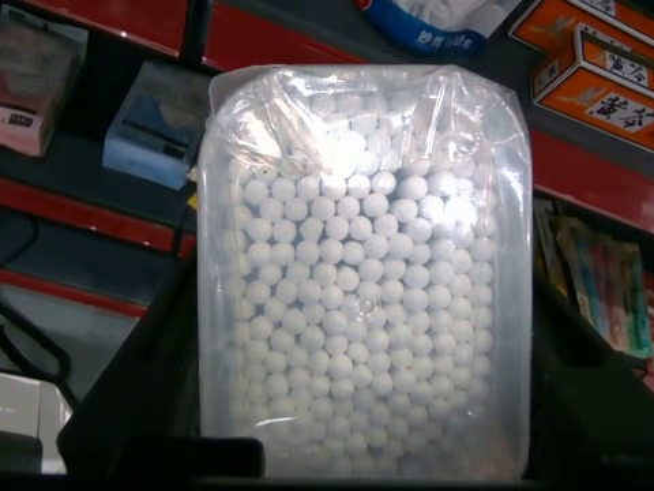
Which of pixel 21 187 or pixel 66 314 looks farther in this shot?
pixel 66 314

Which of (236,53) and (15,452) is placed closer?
(236,53)

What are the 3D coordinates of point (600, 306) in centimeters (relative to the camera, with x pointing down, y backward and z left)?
(11.2, -83.6, -50.2)

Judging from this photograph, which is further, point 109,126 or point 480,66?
point 109,126

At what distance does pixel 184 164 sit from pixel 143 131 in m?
0.075

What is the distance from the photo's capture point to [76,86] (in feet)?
2.198

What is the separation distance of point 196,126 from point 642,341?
0.883 meters

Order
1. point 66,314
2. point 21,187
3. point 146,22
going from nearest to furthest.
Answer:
1. point 146,22
2. point 21,187
3. point 66,314

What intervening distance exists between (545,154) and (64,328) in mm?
1038

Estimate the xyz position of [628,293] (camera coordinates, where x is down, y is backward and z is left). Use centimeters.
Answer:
(9.3, -87.4, -57.9)

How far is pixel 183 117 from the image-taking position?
67.5 centimetres

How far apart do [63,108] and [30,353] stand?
24.09 inches

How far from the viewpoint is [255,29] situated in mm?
287

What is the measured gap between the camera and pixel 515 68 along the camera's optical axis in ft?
1.141

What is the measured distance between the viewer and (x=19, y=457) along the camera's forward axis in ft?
2.435

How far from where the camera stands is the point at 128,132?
0.633 meters

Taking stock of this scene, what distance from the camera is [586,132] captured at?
348 mm

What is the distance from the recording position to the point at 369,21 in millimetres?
311

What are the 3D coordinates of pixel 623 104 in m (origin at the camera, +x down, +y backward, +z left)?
(-0.102, -0.329, -0.214)

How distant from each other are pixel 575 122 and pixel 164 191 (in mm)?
540

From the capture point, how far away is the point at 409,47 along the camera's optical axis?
308 mm

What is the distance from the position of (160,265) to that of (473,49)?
2.894 feet

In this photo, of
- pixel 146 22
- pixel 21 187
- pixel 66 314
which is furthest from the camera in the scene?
pixel 66 314
